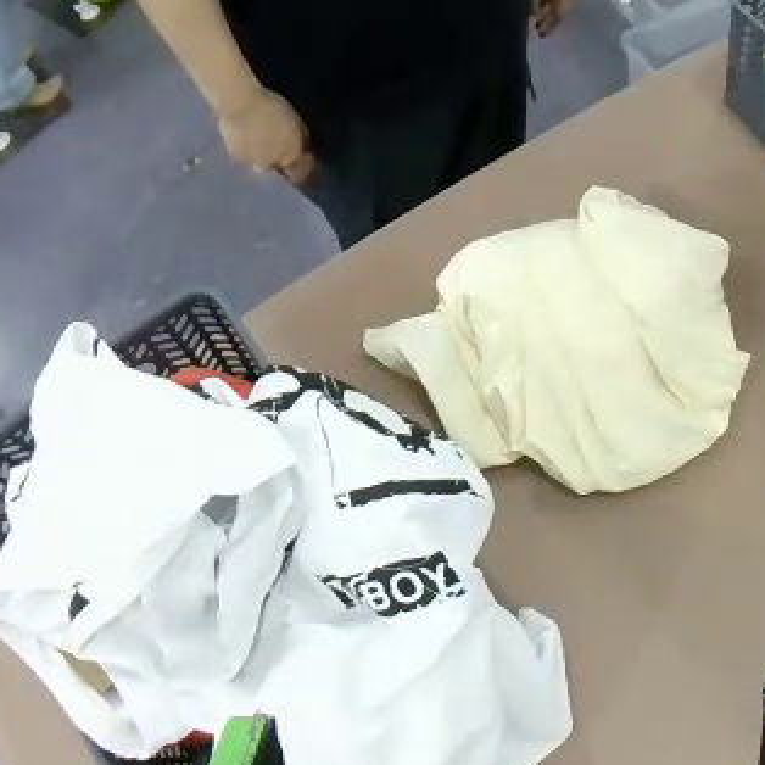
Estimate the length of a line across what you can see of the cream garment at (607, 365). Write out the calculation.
Real size ~ 21.3 cm
Opposite edges: (494, 237), (691, 459)
Size in pixels = sqrt((691 - 494)**2 + (459 - 237)**2) = 297 px
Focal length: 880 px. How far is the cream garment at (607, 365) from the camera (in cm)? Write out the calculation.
Distance = focal length * real size / size in pixels = 880 * 21.3 / 297 = 63.1 cm
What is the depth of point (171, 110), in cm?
191.0
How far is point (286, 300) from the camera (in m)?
0.701
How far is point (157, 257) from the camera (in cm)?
177.1
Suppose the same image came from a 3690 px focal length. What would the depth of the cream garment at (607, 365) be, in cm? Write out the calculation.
Distance = focal length * real size / size in pixels = 3690 * 21.3 / 297 = 264.6 cm
